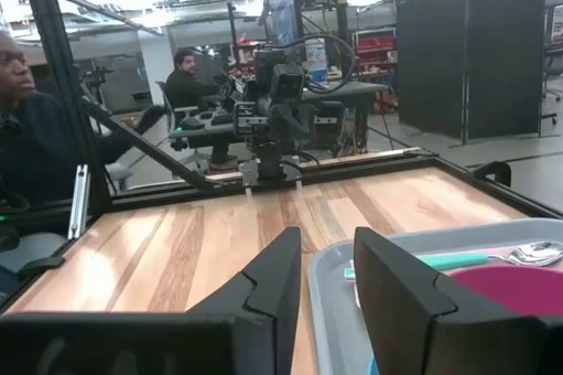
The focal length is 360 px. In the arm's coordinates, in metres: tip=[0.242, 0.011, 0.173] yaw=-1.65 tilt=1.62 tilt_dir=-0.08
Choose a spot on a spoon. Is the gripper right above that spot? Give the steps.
Spoon: pixel (536, 254)
Spot straight below the gripper: below the image
Gap right in the image ≈ 0.257 m
Gap up in the image ≈ 0.268 m
Image right, in the arm's axes = (cos(yaw), sin(yaw)) = (cos(-1.65), sin(-1.65)) = (-0.079, -0.997)
Image up, in the arm's axes = (-sin(yaw), cos(yaw)) = (0.997, -0.079)
Move = gap right × image right + gap up × image up = 0.257 × (-0.079, -0.997) + 0.268 × (0.997, -0.079) = (0.247, -0.277) m
Goal = tip + move = (0.242, 0.011) + (0.247, -0.277) = (0.489, -0.266) m
Length of the move = √(0.247² + (-0.277)²) = 0.371 m
Lined up (within 0.02 m)? 0.371 ≥ 0.02, so no
